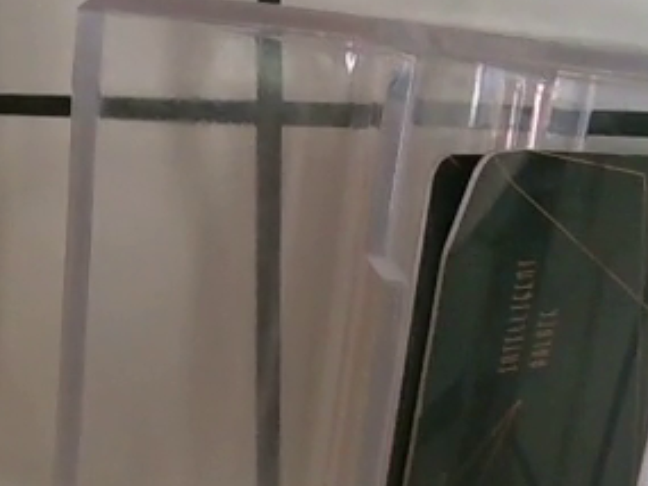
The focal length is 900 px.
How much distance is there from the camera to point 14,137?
165 millimetres

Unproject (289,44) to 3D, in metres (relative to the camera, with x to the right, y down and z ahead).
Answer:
(-0.006, -0.033, 0.150)

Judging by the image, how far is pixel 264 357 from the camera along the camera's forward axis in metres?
0.161

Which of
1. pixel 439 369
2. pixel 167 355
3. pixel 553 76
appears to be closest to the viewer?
pixel 439 369

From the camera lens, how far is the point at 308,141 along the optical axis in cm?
15.2

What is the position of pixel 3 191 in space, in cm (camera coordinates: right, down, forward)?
(-6.0, -1.0, 16.7)

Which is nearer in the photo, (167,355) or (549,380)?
(549,380)

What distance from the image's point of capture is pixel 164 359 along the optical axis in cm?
16.6

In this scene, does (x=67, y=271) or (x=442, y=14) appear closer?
(x=442, y=14)

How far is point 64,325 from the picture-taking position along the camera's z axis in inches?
6.68

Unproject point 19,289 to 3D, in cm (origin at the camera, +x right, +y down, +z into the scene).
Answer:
(-5.8, 0.9, 17.0)

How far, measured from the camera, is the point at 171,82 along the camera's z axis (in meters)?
0.156

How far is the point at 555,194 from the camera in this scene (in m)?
0.105

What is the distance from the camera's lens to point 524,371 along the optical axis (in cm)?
10.9

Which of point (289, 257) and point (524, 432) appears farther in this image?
point (289, 257)

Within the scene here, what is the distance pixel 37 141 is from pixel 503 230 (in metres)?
0.098

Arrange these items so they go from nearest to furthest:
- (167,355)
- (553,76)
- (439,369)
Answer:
1. (439,369)
2. (553,76)
3. (167,355)

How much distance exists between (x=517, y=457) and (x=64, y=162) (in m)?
0.097

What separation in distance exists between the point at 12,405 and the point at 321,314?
6.7 cm

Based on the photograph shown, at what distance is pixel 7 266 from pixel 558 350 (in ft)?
0.350

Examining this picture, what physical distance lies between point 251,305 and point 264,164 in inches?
1.00

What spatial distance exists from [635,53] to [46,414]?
0.125 meters

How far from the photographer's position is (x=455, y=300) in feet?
0.325
